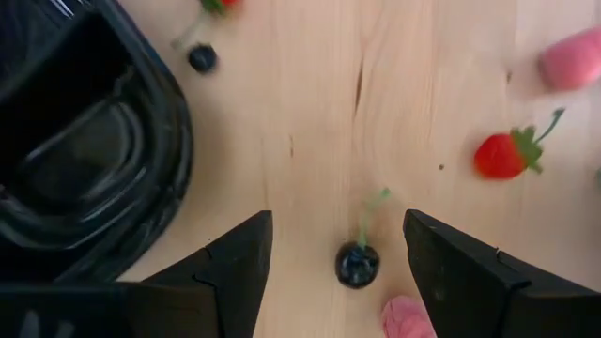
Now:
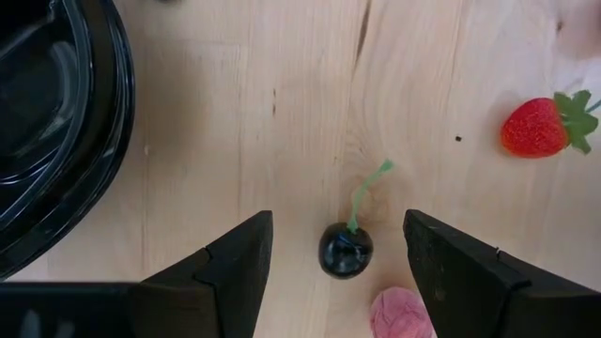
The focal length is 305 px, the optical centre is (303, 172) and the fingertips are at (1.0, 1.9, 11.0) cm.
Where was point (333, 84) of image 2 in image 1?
[337, 129]
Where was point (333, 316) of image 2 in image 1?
[350, 321]
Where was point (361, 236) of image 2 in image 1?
[369, 251]
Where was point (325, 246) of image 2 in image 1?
[340, 261]
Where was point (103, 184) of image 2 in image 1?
[162, 223]
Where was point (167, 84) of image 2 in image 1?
[204, 136]
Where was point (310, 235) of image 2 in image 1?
[327, 253]
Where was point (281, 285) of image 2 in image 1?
[304, 296]
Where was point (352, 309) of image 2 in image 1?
[366, 315]
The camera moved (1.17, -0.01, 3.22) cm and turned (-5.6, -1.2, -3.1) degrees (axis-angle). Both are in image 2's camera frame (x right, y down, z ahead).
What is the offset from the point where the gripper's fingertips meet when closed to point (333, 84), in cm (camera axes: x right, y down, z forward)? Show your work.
Same point in image 1: (337, 129)
Lens distortion: small
Corrected for the turn = (337, 129) rotated by (5.6, 1.2, 3.1) degrees = (347, 100)
Disparity in y = 100 - 84 = 16 px
Pixels from centre = 100 - 172 = -72 px
Depth = (focal length * move down - pixels from centre * move ahead) / disparity = (305 * (-0.01) - (-72) * 3.22) / 16 = (-3.05 - (-231.84)) / 16 = 228.79 / 16 = 14.3 cm
Right of the camera = (x - centre x) * depth / focal length = (333 - 303) * 14.3 / 305 = 1.4 cm
Down from the camera = (y - centre y) * depth / focal length = (84 - 172) * 14.3 / 305 = -4.1 cm
From the fingertips = (right, down, depth) - fingertips = (1.4, -4.1, 14.3) - (1.0, 1.9, 11.0) = (0.4, -6.0, 3.3) cm
If I closed now, would that point be between the fingertips? no
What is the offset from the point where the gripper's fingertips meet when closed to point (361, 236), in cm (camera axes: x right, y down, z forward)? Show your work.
Same point in image 1: (369, 251)
Lens distortion: small
Corrected for the turn = (369, 251) rotated by (5.6, 1.2, 3.1) degrees = (371, 224)
Disparity in y = 224 - 236 = -12 px
Pixels from centre = 224 - 172 = 52 px
Depth = (focal length * move down - pixels from centre * move ahead) / disparity = (305 * (-0.01) - 52 * 3.22) / (-12) = (-3.05 - 167.44) / (-12) = -170.49 / (-12) = 14.2 cm
Right of the camera = (x - centre x) * depth / focal length = (361 - 303) * 14.2 / 305 = 2.7 cm
Down from the camera = (y - centre y) * depth / focal length = (236 - 172) * 14.2 / 305 = 3.0 cm
From the fingertips = (right, down, depth) - fingertips = (2.7, 3.0, 14.2) - (1.0, 1.9, 11.0) = (1.7, 1.1, 3.2) cm
If I closed now, would that point be between the fingertips? no
